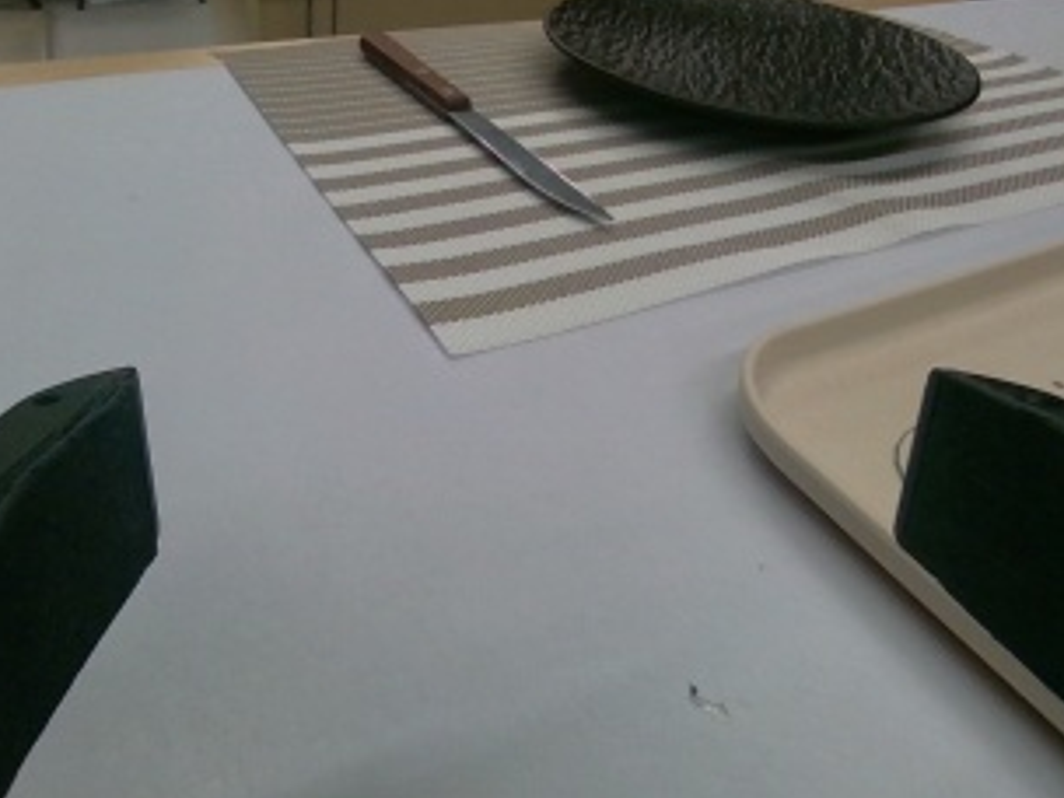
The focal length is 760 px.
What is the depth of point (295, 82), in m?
0.367
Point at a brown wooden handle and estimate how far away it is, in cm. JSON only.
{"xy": [386, 54], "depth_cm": 37.9}
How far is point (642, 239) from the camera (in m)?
0.265
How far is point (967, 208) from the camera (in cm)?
29.9
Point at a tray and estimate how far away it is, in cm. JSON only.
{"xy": [1058, 320], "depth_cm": 23.5}
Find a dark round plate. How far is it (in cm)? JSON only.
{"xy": [768, 57], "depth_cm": 40.6}
